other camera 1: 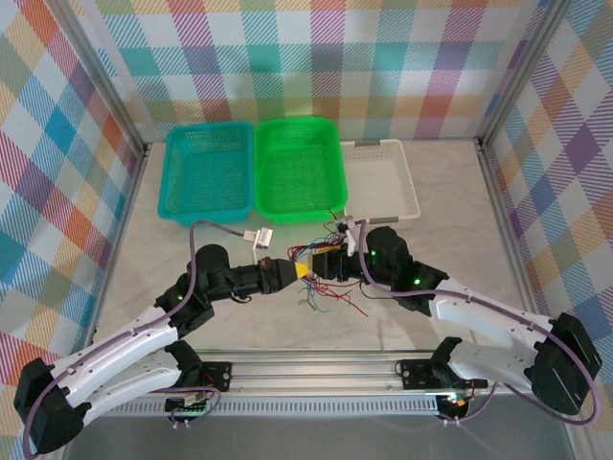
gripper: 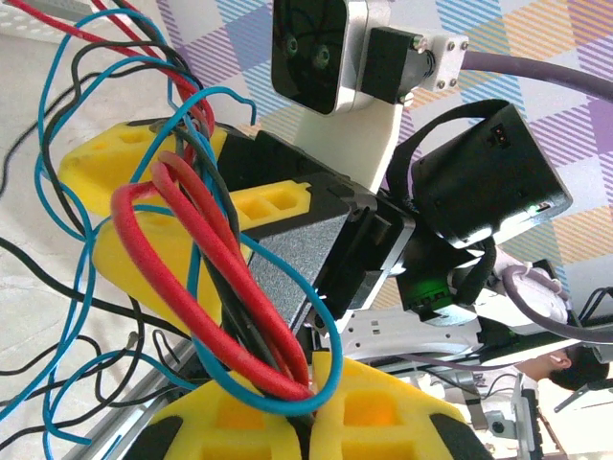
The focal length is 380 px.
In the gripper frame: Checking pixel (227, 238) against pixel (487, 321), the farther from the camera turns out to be pixel (487, 321).
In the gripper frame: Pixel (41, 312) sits 30 cm from the camera.
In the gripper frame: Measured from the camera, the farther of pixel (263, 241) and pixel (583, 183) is pixel (583, 183).
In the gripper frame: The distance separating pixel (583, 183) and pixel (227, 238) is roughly 77 cm.
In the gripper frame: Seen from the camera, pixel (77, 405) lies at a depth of 30 cm.
